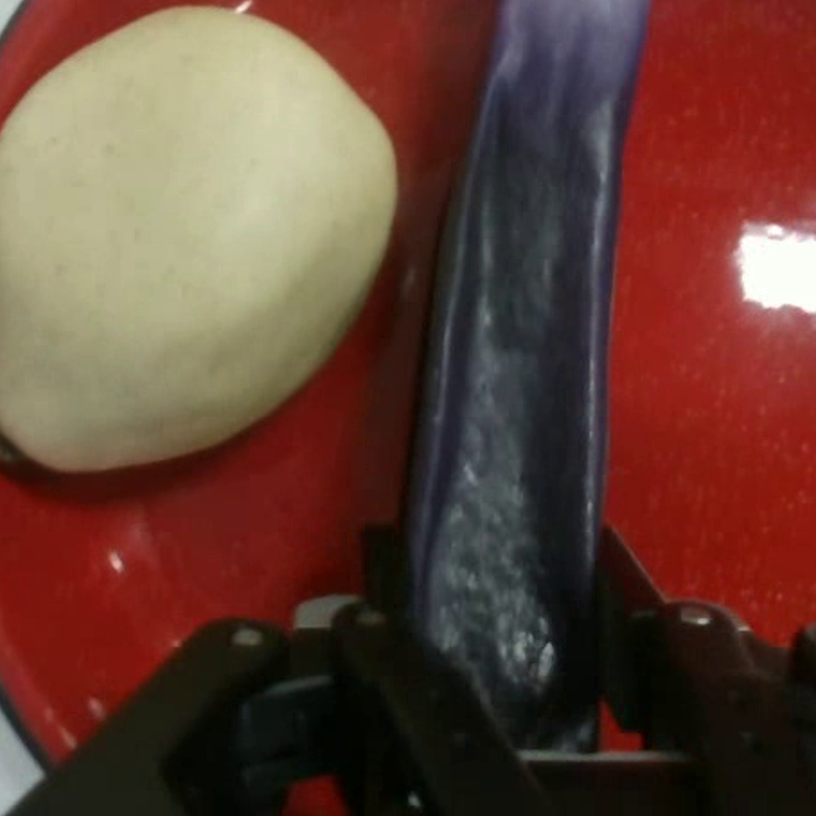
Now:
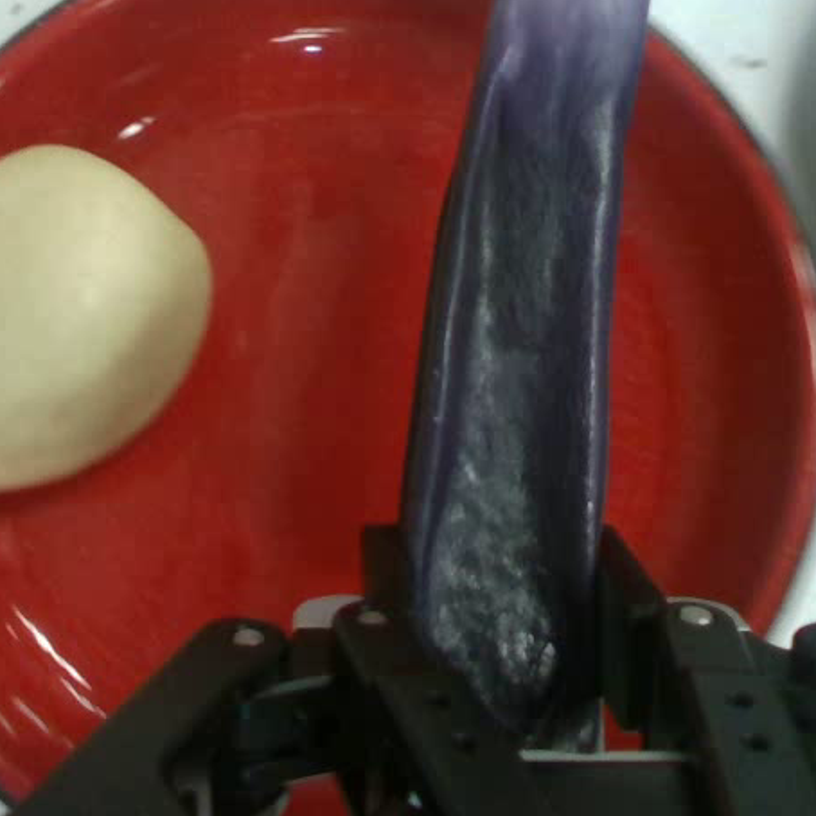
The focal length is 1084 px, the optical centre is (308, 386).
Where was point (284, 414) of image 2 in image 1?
hidden
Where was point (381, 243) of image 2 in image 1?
hidden
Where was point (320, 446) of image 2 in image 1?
hidden
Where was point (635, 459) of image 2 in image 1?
out of view
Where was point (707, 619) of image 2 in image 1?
on the gripper
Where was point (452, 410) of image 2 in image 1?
moved
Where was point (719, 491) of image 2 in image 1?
out of view
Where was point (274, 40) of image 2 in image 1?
out of view
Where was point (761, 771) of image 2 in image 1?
on the gripper
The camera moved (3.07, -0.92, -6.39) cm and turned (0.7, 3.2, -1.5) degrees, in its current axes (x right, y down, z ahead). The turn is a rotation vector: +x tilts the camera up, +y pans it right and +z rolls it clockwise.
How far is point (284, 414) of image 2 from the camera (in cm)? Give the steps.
Match in image 1: hidden, so can't triangulate
Depth by eye ~ 29.7 cm
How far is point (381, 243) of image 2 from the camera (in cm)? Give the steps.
Match in image 1: hidden, so can't triangulate
Depth by eye ~ 30.3 cm
